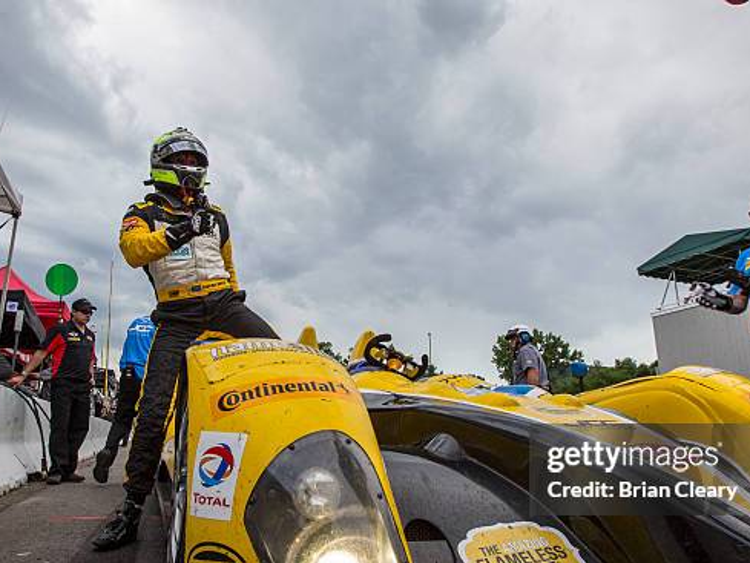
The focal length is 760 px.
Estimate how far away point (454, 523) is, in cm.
194.2
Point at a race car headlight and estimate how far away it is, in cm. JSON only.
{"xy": [333, 546], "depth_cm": 161.1}
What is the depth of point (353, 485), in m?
1.682
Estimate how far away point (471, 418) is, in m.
2.294
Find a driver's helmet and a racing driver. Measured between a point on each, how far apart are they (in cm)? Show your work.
Driver's helmet: at (178, 171), depth: about 349.0 cm
Racing driver: at (183, 299), depth: about 337.6 cm
Difference across the image: about 60.2 cm
Depth difference = 349.0 - 337.6 = 11.4 cm
Straight-line distance = sqrt(difference across the image^2 + depth difference^2) = sqrt(60.2^2 + 11.4^2) = 61.3 cm
